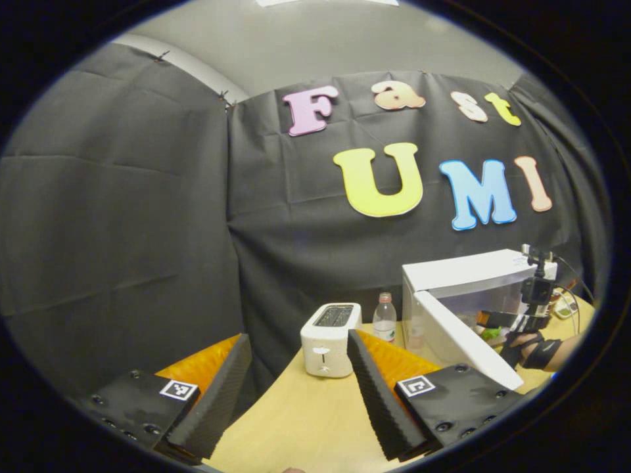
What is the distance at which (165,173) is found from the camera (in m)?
0.60

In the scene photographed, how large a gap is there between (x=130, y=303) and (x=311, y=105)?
1249mm

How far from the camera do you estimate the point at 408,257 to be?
2.465 ft

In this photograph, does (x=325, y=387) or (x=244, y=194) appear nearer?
(x=325, y=387)

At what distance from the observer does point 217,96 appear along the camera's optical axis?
36.17 inches

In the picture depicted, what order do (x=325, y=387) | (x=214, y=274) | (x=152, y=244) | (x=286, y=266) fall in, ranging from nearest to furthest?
(x=325, y=387), (x=152, y=244), (x=214, y=274), (x=286, y=266)

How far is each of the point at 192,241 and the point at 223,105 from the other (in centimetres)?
100.4

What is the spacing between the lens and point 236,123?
97.5 centimetres

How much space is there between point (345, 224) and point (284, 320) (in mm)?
538

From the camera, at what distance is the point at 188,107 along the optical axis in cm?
70.6

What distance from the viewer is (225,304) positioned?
0.73 metres

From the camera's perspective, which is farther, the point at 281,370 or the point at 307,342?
the point at 281,370

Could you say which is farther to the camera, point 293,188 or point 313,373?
point 293,188

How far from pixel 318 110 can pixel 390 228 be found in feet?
2.49

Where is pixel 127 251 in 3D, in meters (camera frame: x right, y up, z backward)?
(-0.549, -0.049, -0.431)

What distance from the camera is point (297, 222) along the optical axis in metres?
0.83

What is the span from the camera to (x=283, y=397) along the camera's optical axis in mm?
370

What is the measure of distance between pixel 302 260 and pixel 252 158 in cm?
59.8

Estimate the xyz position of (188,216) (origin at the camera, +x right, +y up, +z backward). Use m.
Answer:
(-0.465, 0.087, -0.673)

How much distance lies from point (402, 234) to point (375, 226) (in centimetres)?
11.2

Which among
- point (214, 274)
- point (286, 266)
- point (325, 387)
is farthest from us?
point (286, 266)

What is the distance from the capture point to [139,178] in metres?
0.49

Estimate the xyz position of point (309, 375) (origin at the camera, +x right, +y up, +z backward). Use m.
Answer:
(-0.007, -0.442, -0.469)
